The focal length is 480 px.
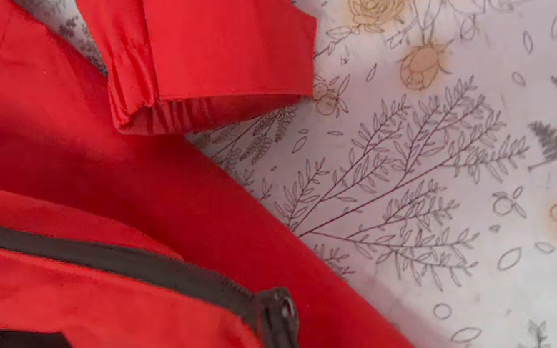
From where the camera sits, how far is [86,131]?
25.6cm

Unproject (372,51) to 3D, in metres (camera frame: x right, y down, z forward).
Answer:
(0.044, -0.054, 0.222)

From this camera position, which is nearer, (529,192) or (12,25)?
(529,192)

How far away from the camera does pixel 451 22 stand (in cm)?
20.9

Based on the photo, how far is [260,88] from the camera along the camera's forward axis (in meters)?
0.20

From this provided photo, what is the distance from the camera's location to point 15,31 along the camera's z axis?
29.3 cm

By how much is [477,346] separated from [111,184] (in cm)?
18.1

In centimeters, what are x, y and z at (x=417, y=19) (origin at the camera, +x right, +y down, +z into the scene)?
(6.3, -6.6, 21.6)

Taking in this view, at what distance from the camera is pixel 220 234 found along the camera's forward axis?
22.1 centimetres

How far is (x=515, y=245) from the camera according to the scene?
0.18 metres

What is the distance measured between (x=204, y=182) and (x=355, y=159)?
7.3 centimetres

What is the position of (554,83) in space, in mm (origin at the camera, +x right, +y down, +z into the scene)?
(110, -34, 189)

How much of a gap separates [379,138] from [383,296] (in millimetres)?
64

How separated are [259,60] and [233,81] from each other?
0.01m

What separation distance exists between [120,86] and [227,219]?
73 mm

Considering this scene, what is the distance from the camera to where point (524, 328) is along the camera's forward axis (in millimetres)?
180

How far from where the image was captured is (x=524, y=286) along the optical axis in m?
0.18

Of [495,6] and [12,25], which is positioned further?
[12,25]

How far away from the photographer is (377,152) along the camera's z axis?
21.3cm

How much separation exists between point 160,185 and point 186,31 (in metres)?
0.07
